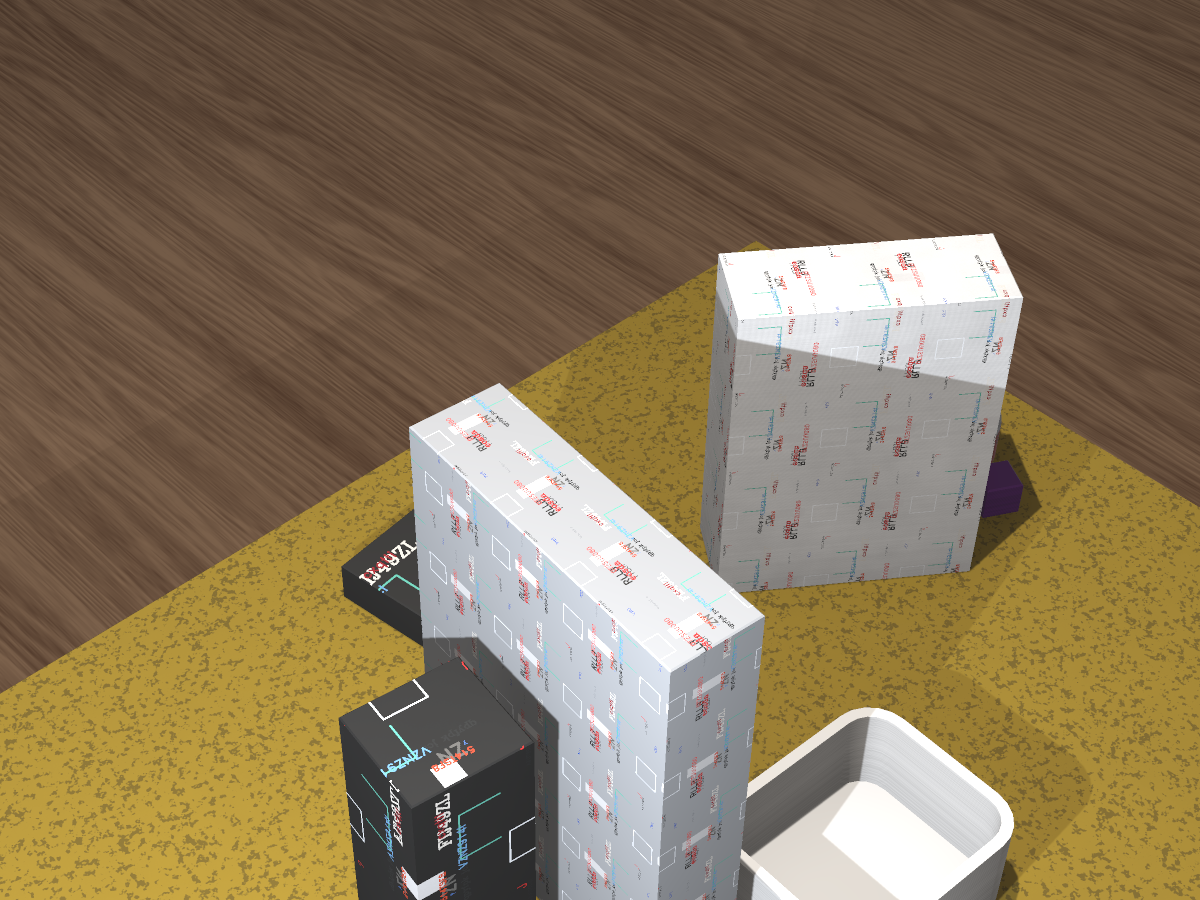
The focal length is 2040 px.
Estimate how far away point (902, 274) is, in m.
1.17
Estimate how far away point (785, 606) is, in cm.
127.9
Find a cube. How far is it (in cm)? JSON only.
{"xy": [1001, 490], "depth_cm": 132.5}
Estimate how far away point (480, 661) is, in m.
1.04
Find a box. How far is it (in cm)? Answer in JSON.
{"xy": [590, 653], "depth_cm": 93.1}
